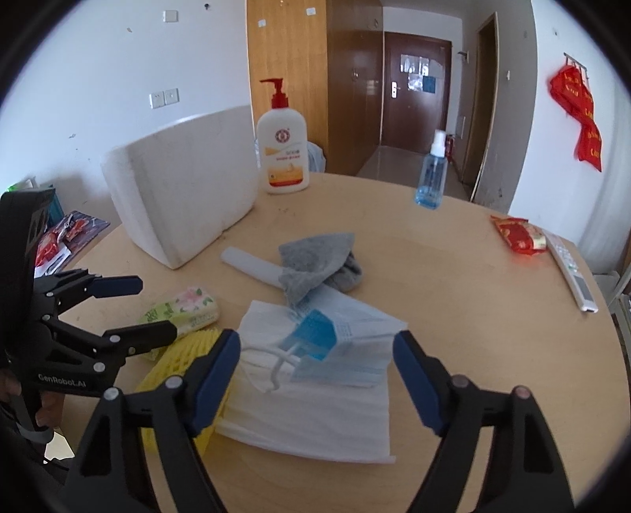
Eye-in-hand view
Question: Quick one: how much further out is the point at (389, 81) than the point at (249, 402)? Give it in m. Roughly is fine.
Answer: About 2.6 m.

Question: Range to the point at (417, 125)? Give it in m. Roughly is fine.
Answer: About 3.1 m.

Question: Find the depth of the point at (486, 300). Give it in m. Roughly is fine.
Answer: About 0.2 m.

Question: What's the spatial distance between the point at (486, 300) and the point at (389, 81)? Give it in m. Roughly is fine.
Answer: About 3.9 m.

